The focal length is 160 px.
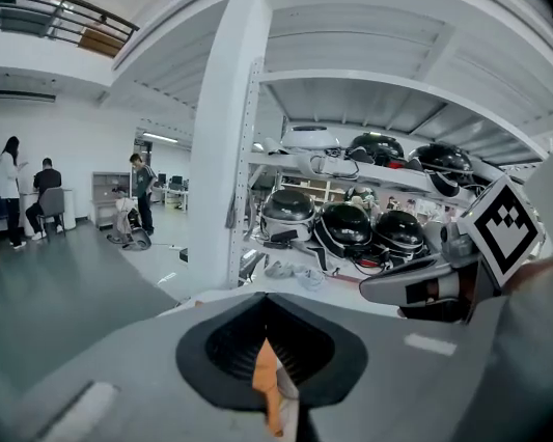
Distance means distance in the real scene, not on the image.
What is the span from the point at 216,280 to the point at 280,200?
556 mm

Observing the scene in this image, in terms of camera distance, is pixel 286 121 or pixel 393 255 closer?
pixel 393 255

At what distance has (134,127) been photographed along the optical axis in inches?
95.17

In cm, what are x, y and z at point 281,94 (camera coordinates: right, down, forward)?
(4.2, -71.4, 74.2)

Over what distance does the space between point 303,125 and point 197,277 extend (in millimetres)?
1313

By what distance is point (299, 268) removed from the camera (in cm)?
124.2

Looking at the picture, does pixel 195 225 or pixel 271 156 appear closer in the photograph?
pixel 271 156

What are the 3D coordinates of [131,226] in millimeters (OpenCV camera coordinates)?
(-2525, 113, 2081)

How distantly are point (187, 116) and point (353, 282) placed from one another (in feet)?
14.234

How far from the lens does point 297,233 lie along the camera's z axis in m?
0.672

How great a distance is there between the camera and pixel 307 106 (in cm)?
86.3

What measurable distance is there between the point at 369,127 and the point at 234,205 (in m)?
1.099

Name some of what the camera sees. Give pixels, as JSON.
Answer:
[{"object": "pillow", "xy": [266, 373]}]

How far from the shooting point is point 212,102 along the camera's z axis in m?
0.601

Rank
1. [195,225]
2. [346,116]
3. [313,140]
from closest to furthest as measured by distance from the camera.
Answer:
[313,140], [195,225], [346,116]

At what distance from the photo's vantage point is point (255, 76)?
0.606 meters

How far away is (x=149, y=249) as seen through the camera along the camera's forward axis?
2.084 meters

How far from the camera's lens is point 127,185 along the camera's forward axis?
8.590ft
